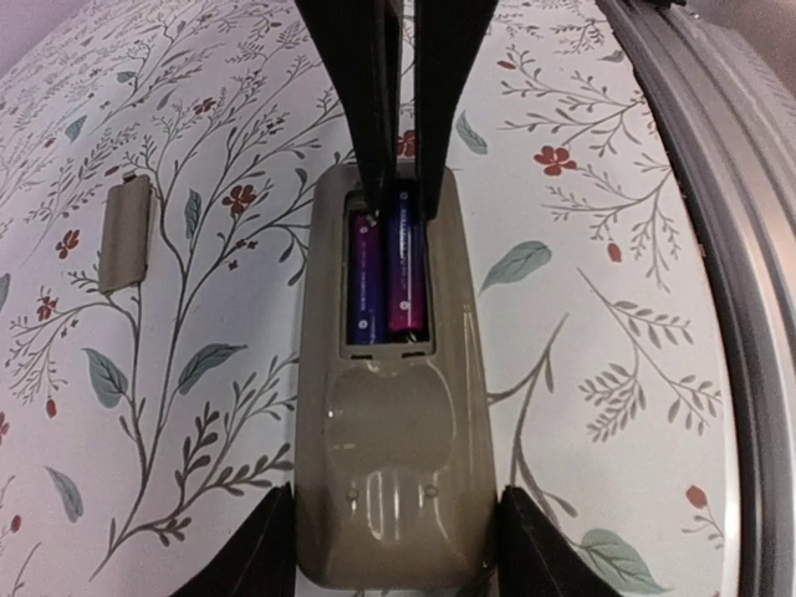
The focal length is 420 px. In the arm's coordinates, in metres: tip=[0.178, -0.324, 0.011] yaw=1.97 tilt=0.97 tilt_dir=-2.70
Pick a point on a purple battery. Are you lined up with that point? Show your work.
Purple battery: at (366, 285)
Spot straight below the gripper: (396, 507)
Offset right in the image ≈ -0.007 m
Offset up in the image ≈ 0.056 m
Image right, in the arm's axes = (cos(yaw), sin(yaw)) = (cos(1.97), sin(1.97)) = (-0.389, 0.921)
Image up, in the arm's axes = (-sin(yaw), cos(yaw)) = (-0.921, -0.389)
Move = offset right × image right + offset up × image up = -0.007 × (-0.389, 0.921) + 0.056 × (-0.921, -0.389) = (-0.049, -0.028) m
New position = tip + move = (0.178, -0.324) + (-0.049, -0.028) = (0.129, -0.352) m
Length of the move = √((-0.049)² + (-0.028)²) = 0.056 m
Lined up (within 0.02 m)? 0.056 ≥ 0.02, so no
